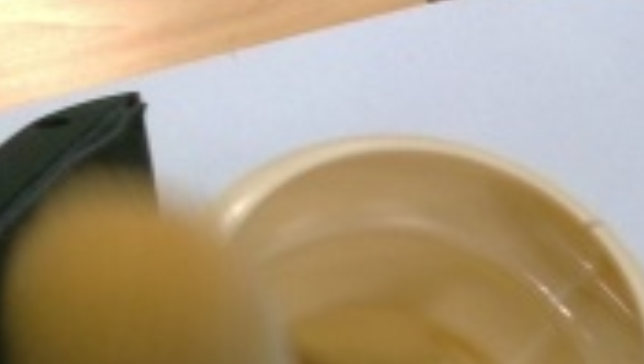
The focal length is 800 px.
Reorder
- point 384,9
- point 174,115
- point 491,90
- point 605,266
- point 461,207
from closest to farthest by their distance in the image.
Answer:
point 605,266, point 461,207, point 174,115, point 491,90, point 384,9

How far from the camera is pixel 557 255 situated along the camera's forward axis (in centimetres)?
16.5

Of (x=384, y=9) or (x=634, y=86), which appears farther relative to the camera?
(x=384, y=9)

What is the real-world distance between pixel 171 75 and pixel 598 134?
6.78 inches

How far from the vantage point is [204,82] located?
31.2 cm

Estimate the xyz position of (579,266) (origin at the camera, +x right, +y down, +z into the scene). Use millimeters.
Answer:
(53, 18, 159)

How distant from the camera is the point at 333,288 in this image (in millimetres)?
184

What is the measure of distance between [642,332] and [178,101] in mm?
206

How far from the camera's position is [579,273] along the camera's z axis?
0.160 metres

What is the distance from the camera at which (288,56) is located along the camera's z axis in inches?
12.94

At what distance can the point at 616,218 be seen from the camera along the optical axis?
0.291 m

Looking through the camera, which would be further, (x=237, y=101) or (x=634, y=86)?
(x=634, y=86)

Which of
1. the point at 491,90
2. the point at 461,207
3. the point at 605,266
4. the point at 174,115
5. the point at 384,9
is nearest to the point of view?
the point at 605,266

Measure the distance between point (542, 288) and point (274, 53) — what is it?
0.606 feet

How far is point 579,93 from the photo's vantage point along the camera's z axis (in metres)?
0.339

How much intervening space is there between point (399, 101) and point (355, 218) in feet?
0.507

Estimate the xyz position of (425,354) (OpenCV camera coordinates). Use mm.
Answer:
(28, 46, 210)

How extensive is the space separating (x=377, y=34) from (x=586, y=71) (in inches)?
3.80

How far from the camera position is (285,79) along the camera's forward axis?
31.9cm

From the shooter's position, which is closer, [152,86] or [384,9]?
[152,86]

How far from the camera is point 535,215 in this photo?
16.4cm

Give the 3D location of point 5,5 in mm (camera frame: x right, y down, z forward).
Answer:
(-131, -74, 358)

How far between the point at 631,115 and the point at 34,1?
10.27 inches
